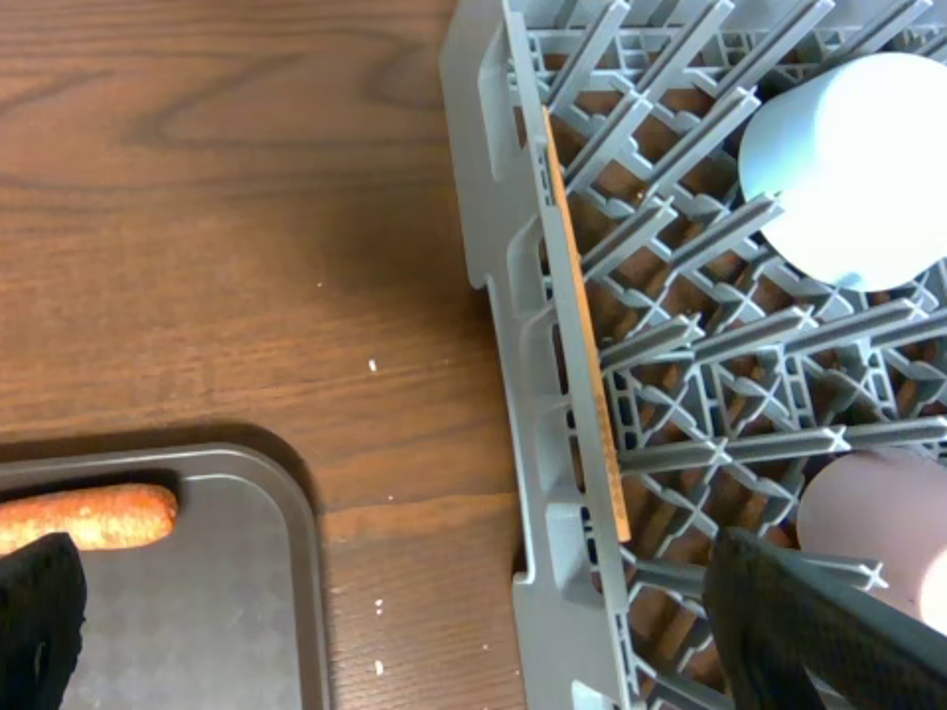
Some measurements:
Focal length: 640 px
Q: For the grey rack seen at [776, 371], what's the left/right correction for the gripper in centimetres? Number only. Count right as positive.
A: +21.4
Q: How far away does the grey rack seen at [776, 371] sit from the point where this was shot in centimetres? Number only.
A: 34.6
Q: How far off is the white cup seen at [878, 146] from the hand's fingertips in centimetres? Number only.
A: 32.3
